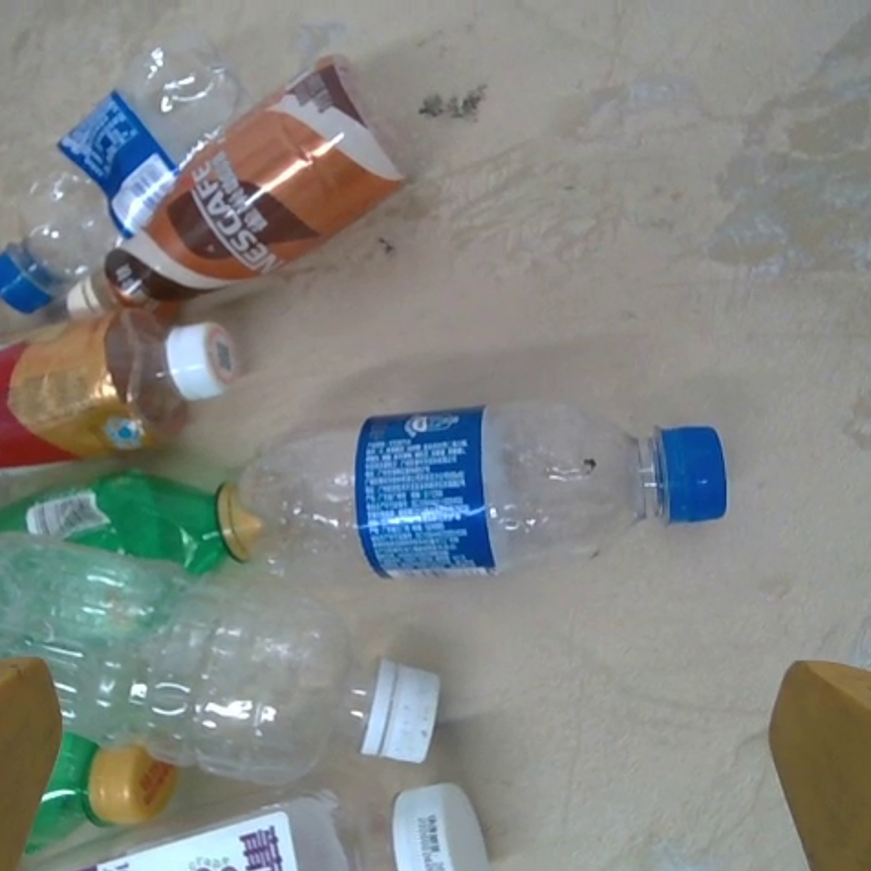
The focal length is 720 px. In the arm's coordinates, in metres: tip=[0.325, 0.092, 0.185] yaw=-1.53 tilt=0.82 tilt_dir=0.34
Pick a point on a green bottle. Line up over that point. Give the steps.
Green bottle: at (134, 513)
Spot straight below the gripper: (568, 676)
Error right in the picture ≈ -0.160 m
Error up in the picture ≈ 0.060 m
Picture right, in the arm's axes = (cos(yaw), sin(yaw)) = (cos(-1.53), sin(-1.53)) = (0.041, -0.999)
Picture up, in the arm's axes = (-sin(yaw), cos(yaw)) = (0.999, 0.041)
Move = error right · picture right + error up · picture up = -0.160 · (0.041, -0.999) + 0.060 · (0.999, 0.041) = (0.053, 0.162) m
Goal = tip + move = (0.325, 0.092) + (0.053, 0.162) = (0.378, 0.254) m
Distance to move = √(0.053² + 0.162²) = 0.170 m
Lined up to begin with (within 0.02 m)? 0.170 ≥ 0.02, so no
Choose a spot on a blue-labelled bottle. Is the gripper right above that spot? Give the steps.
Blue-labelled bottle: at (483, 489)
Spot straight below the gripper: (568, 676)
Error right in the picture ≈ -0.015 m
Error up in the picture ≈ 0.055 m
Picture right, in the arm's axes = (cos(yaw), sin(yaw)) = (cos(-1.53), sin(-1.53)) = (0.041, -0.999)
Picture up, in the arm's axes = (-sin(yaw), cos(yaw)) = (0.999, 0.041)
Move = error right · picture right + error up · picture up = -0.015 · (0.041, -0.999) + 0.055 · (0.999, 0.041) = (0.054, 0.017) m
Goal = tip + move = (0.325, 0.092) + (0.054, 0.017) = (0.379, 0.109) m
Distance to move = √(0.054² + 0.017²) = 0.057 m
Lined up (within 0.02 m)? 0.057 ≥ 0.02, so no
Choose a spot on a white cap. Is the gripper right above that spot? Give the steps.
White cap: at (399, 731)
Spot straight below the gripper: (568, 676)
Error right in the picture ≈ -0.051 m
Error up in the picture ≈ -0.017 m
Picture right, in the arm's axes = (cos(yaw), sin(yaw)) = (cos(-1.53), sin(-1.53)) = (0.041, -0.999)
Picture up, in the arm's axes = (-sin(yaw), cos(yaw)) = (0.999, 0.041)
Move = error right · picture right + error up · picture up = -0.051 · (0.041, -0.999) + (-0.017) · (0.999, 0.041) = (-0.019, 0.050) m
Goal = tip + move = (0.325, 0.092) + (-0.019, 0.050) = (0.306, 0.142) m
Distance to move = √((-0.019)² + 0.050²) = 0.053 m
Lined up (within 0.02 m)? 0.053 ≥ 0.02, so no
